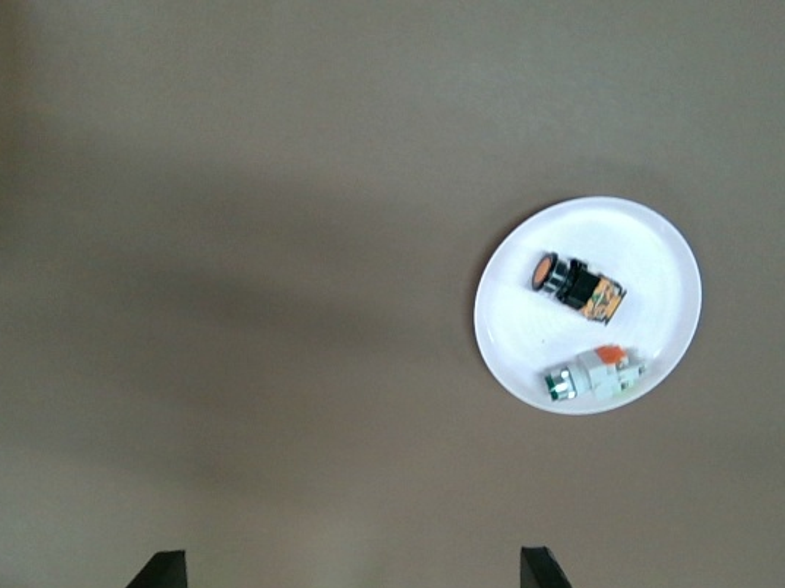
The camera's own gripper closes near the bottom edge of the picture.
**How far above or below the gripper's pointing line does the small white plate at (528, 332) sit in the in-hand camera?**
4.0 centimeters up.

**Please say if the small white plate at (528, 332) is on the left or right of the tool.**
Right.

